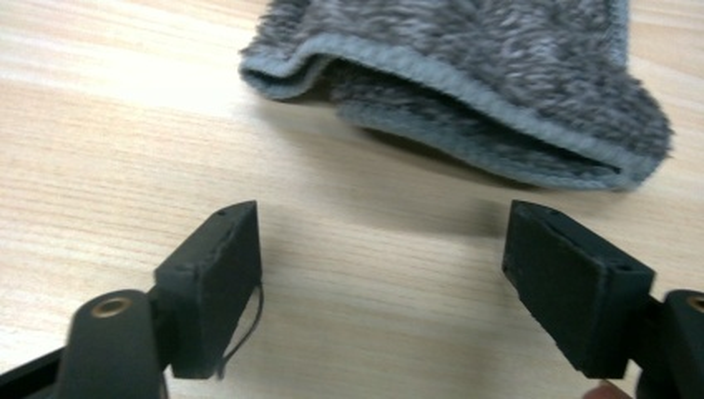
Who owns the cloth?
I can't tell from the photo who owns the cloth.
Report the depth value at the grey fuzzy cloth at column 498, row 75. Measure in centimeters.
approx. 8.2 centimetres
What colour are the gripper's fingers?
The gripper's fingers are black.
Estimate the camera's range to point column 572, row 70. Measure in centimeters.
approx. 8.5 centimetres
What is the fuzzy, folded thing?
It's a cloth, probably a cleaning cloth or small towel.
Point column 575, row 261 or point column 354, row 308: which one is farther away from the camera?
point column 354, row 308
